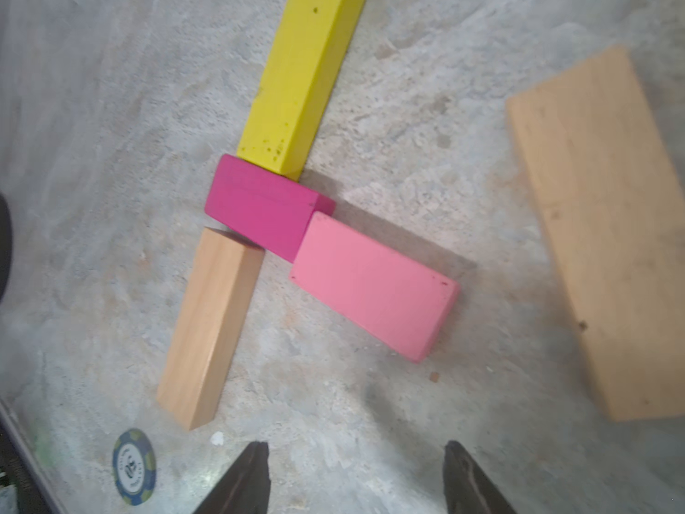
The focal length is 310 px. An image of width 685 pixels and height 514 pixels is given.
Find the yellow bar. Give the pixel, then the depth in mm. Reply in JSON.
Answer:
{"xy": [301, 76], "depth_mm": 136}

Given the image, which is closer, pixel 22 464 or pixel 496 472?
pixel 496 472

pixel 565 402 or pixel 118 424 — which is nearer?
pixel 565 402

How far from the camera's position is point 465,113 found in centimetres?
11.6

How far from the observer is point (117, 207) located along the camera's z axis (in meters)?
0.222

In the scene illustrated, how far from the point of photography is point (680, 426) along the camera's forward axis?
0.080 meters

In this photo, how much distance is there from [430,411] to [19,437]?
0.353 metres

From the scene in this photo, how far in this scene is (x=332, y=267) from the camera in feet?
0.390

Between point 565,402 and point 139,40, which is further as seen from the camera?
point 139,40

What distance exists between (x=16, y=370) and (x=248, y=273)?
289 mm

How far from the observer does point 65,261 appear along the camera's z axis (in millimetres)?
251

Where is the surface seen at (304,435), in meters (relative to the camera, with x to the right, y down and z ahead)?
(-0.017, 0.074, 0.135)

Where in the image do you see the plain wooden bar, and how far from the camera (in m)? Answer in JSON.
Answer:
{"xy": [210, 327], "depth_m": 0.149}

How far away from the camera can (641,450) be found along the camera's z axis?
83 millimetres

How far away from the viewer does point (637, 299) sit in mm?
77

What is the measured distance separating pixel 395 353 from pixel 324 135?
9.5cm

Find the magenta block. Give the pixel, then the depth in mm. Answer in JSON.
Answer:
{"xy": [265, 207], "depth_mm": 138}

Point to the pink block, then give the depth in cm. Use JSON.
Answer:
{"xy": [373, 287], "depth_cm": 11.0}

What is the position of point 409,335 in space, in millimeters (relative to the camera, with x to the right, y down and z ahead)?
(23, 25, 103)

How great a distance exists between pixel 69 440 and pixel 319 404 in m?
0.225

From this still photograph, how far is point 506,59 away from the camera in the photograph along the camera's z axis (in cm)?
11.1
